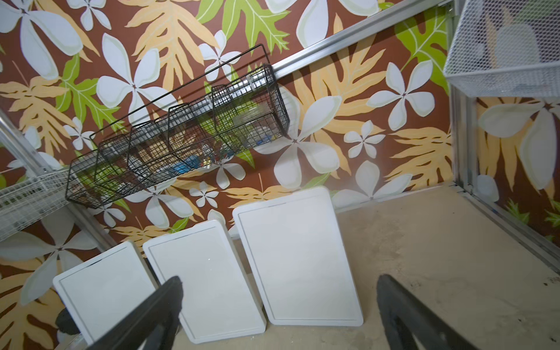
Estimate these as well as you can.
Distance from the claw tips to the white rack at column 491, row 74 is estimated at thirty centimetres.
